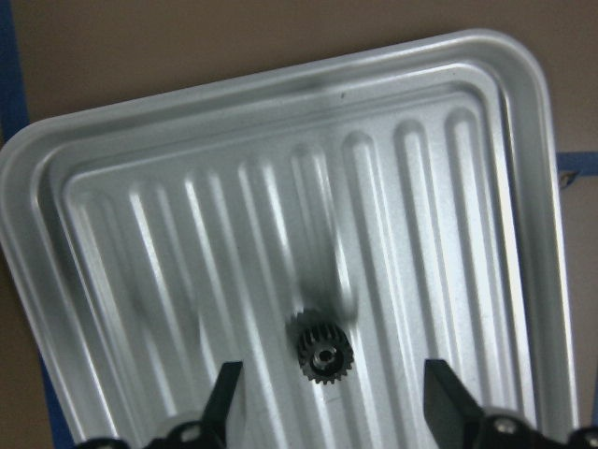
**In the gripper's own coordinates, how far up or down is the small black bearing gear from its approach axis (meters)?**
up: 0.006 m

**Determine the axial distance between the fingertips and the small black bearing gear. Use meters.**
0.014 m

